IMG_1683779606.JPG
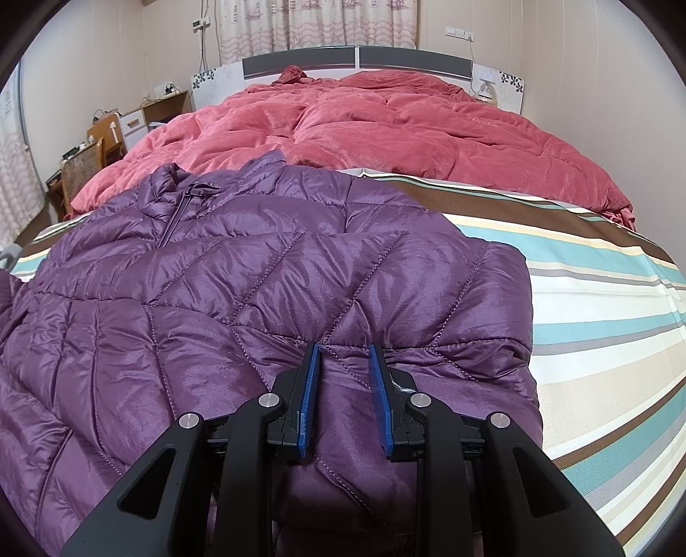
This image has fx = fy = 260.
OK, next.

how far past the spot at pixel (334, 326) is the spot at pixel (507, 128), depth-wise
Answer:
Depth difference is 18.2 inches.
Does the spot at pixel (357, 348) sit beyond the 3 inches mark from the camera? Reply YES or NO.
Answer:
YES.
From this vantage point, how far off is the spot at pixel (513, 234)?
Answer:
I'd estimate 8.1 inches.
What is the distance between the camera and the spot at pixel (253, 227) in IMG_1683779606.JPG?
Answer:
The depth is 6.8 inches.
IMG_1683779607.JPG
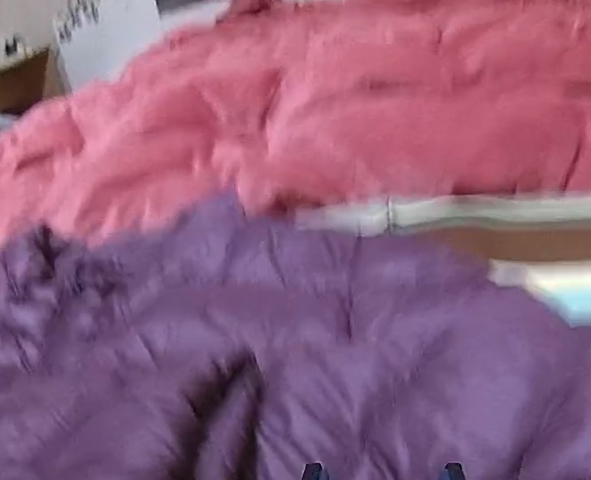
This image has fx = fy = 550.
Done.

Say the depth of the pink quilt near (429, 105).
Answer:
Looks like 20.8 inches.
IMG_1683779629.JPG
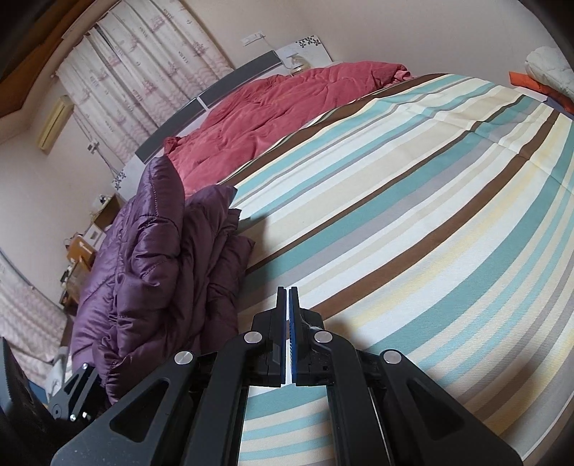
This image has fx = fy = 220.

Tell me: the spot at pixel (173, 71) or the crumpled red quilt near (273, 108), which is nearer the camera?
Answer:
The crumpled red quilt near (273, 108), I think.
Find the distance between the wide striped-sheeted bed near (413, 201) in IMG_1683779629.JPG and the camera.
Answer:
Approximately 6.8 inches.
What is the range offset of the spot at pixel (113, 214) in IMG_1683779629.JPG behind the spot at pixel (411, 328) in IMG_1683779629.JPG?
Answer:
The spot at pixel (113, 214) in IMG_1683779629.JPG is 76.8 inches farther back.
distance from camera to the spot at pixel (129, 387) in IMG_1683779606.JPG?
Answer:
Close to 3.6 inches.
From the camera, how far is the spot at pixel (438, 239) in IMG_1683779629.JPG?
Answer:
Approximately 5.6 inches.
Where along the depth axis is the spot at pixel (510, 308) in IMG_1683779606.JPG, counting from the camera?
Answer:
Around 4.3 inches.
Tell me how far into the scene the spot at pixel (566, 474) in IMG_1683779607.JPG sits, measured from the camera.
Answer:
Looks like 4.4 inches.
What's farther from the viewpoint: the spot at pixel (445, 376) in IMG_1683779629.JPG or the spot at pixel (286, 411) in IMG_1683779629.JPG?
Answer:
The more distant is the spot at pixel (286, 411) in IMG_1683779629.JPG.
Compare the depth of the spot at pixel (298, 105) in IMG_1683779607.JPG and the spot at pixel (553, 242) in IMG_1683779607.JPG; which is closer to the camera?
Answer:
The spot at pixel (553, 242) in IMG_1683779607.JPG is nearer the lens.
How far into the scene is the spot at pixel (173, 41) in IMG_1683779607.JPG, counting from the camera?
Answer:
About 59.9 inches from the camera.
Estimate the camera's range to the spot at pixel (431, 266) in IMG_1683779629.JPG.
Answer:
It's about 5.3 inches away.
